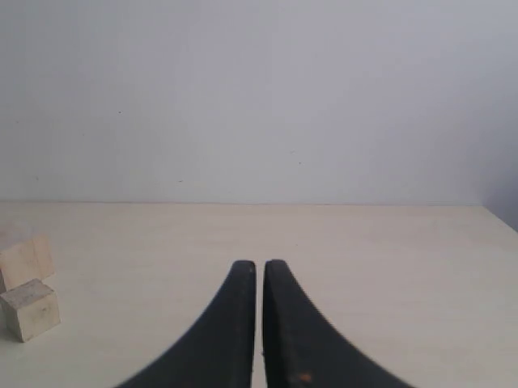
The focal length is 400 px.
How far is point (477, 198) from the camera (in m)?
0.708
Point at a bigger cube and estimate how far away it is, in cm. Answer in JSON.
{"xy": [27, 260], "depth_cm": 48.3}
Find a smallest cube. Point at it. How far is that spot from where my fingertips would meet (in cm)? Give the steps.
Where the fingertips would meet: pixel (256, 283), depth: about 12.0 cm
Smallest cube: pixel (31, 310), depth: about 40.0 cm
Forward = object depth - fingertip depth = 40.0 - 12.0 = 28.0 cm
Right of the fingertips: about -22.4 cm
Down from the fingertips: about 10.0 cm
Total distance = sqrt(forward^2 + right^2 + down^2) = sqrt(28.0^2 + (-22.4)^2 + 10.0^2) = 37.2 cm
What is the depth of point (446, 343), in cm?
41.1
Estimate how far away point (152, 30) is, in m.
0.586
